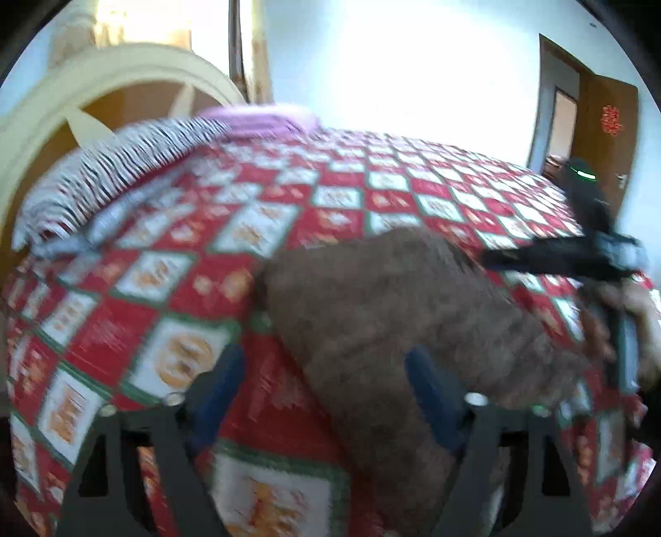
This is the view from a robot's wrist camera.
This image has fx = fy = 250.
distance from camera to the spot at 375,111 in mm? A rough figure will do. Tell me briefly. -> Depth: 1748 mm.
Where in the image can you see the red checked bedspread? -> 174,298
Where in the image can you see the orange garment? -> The camera can't see the orange garment from here.
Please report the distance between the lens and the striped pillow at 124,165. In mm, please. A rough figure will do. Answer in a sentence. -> Its depth is about 313 mm.
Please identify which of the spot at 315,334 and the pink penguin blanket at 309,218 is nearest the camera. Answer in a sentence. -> I don't see the pink penguin blanket anywhere in the frame.
